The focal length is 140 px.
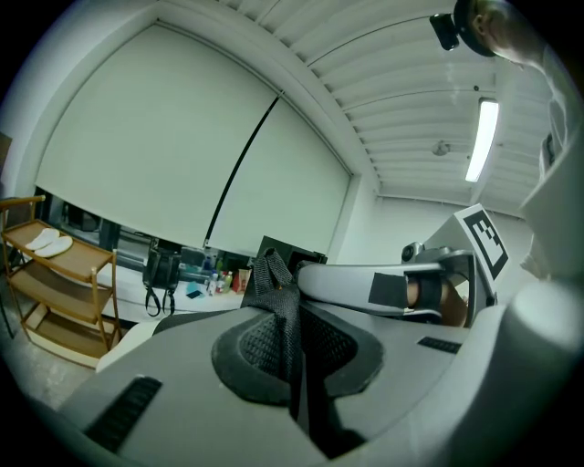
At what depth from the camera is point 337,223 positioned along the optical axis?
7.123ft

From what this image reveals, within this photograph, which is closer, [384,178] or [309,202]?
[309,202]

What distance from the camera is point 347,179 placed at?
7.134 ft

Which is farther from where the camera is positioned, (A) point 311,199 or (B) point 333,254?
(B) point 333,254

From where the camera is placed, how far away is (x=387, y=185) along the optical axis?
100.14 inches

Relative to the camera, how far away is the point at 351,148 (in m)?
1.715

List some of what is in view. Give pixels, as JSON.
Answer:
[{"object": "black webbing strap", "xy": [276, 296]}]

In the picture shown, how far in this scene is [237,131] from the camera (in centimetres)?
96.5

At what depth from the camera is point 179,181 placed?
78.0cm

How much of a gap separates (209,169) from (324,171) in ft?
4.598

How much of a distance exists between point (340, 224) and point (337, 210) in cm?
24.0

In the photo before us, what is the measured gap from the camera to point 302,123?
1.370 metres

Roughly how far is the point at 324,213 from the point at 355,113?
1.429 meters

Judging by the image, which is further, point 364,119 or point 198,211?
point 364,119

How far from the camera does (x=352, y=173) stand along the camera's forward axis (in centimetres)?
220.1

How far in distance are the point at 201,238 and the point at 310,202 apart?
4.119 ft

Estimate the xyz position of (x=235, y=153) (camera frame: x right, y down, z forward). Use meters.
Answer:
(-0.480, -0.660, 1.007)

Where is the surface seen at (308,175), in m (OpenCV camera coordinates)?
(0.184, -0.691, 1.585)
